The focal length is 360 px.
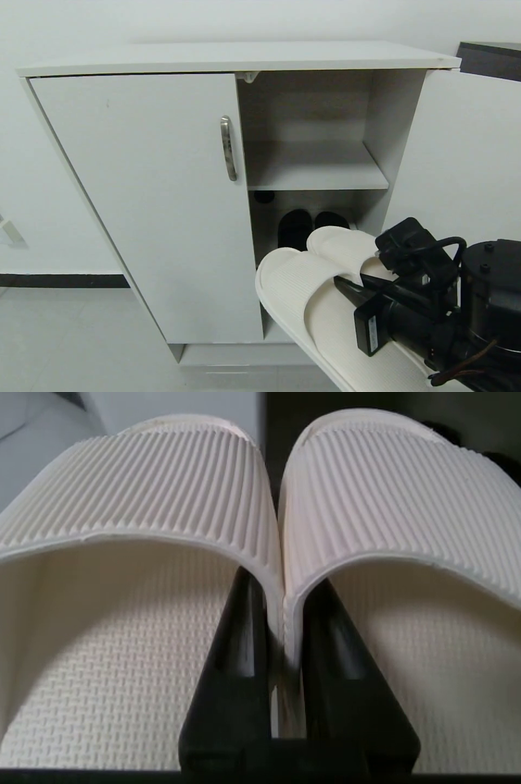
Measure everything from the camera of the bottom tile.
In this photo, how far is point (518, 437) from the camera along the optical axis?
0.468 metres

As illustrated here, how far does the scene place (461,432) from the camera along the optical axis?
1.637 ft

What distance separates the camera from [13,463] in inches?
42.87

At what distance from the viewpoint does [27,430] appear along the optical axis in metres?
1.154

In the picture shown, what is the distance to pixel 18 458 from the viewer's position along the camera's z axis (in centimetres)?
109.5

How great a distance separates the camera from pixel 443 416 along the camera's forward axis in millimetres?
500
